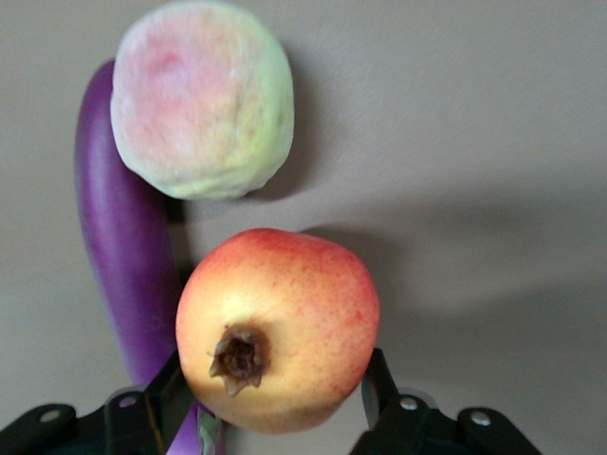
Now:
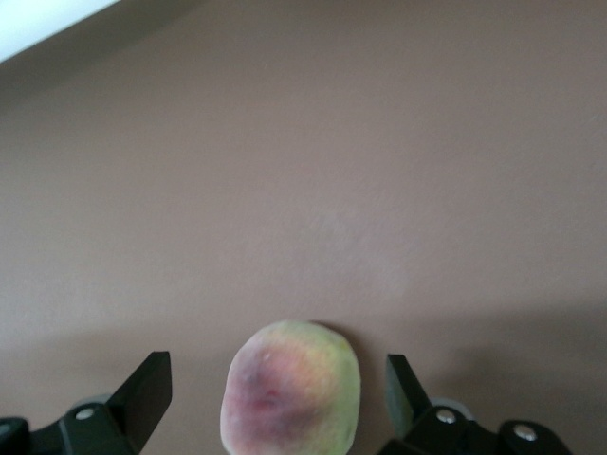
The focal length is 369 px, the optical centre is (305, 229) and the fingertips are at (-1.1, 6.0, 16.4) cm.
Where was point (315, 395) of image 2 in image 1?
[230, 54]
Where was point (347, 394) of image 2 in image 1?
[275, 66]
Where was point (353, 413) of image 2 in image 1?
[284, 95]
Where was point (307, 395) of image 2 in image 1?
[219, 53]
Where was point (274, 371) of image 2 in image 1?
[170, 30]
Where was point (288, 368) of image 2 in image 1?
[190, 24]
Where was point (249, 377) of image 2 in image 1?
[138, 46]
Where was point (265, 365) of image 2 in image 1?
[156, 25]
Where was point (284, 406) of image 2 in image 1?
[188, 68]
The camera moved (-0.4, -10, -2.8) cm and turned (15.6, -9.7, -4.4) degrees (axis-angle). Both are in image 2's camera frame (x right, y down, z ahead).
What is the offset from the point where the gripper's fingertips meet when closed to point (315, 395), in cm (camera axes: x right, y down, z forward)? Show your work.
Same point in image 1: (230, 54)
Lens distortion: small
Corrected for the turn = (230, 54) rotated by (-15.6, 9.7, 4.4) degrees = (306, 165)
Shift in y = 165 - 395 = -230 px
Pixels from centre = 165 - 229 = -64 px
Depth = (focal length * move down - pixels from centre * move ahead) / shift = (369 * (-10) - (-64) * (-2.8)) / (-230) = (-3690 - 179.2) / (-230) = -3869.2 / (-230) = 16.8 cm
Right of the camera: about 0.4 cm
Down from the camera: about 7.7 cm
From the fingertips = (right, down, depth) - fingertips = (0.4, 7.7, 16.8) - (-1.1, 6.0, 16.4) = (1.5, 1.7, 0.4) cm
Between the fingers? maybe
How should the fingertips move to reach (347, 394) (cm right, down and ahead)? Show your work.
Same point in image 1: (275, 66)
Lens distortion: small
Corrected for the turn = (275, 66) rotated by (-15.6, 9.7, 4.4) degrees = (346, 176)
Shift in y = 176 - 394 = -218 px
Pixels from centre = 176 - 229 = -53 px
Depth = (focal length * move down - pixels from centre * move ahead) / shift = (369 * (-10) - (-53) * (-2.8)) / (-218) = (-3690 - 148.4) / (-218) = -3838.4 / (-218) = 17.6 cm
Right of the camera = (x - centre x) * depth / focal length = (347 - 305) * 17.6 / 369 = 2.0 cm
Down from the camera = (y - centre y) * depth / focal length = (394 - 229) * 17.6 / 369 = 7.9 cm
From the fingertips = (right, down, depth) - fingertips = (2.0, 7.9, 17.6) - (-1.1, 6.0, 16.4) = (3.1, 1.9, 1.2) cm
Between the fingers? no
